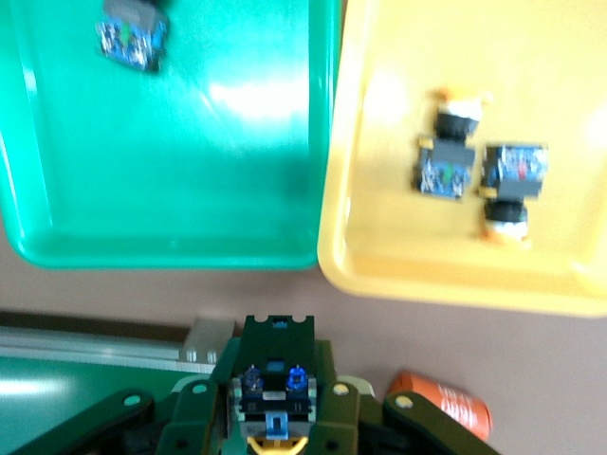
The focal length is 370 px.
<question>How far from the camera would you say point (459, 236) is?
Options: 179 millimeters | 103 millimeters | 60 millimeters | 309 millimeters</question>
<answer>309 millimeters</answer>
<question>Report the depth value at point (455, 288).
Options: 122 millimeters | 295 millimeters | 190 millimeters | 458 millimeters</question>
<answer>295 millimeters</answer>
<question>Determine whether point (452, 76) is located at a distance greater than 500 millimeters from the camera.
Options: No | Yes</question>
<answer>No</answer>
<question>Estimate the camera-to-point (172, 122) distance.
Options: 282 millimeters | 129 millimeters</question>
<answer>282 millimeters</answer>
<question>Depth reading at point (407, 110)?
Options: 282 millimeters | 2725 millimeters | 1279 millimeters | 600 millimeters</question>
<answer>282 millimeters</answer>
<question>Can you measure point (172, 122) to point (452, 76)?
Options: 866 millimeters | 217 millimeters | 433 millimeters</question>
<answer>217 millimeters</answer>
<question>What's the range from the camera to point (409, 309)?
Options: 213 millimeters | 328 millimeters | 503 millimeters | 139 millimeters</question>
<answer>328 millimeters</answer>
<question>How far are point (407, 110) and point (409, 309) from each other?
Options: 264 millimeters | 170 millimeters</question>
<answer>170 millimeters</answer>
